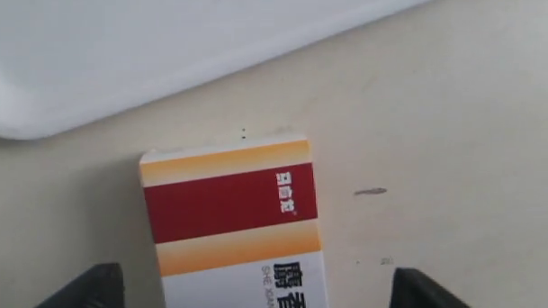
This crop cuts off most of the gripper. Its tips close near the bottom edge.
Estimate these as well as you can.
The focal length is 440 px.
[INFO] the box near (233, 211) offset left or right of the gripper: 10 millimeters left.
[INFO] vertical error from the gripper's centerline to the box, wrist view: 9 millimeters up.
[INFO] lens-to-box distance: 151 millimeters.
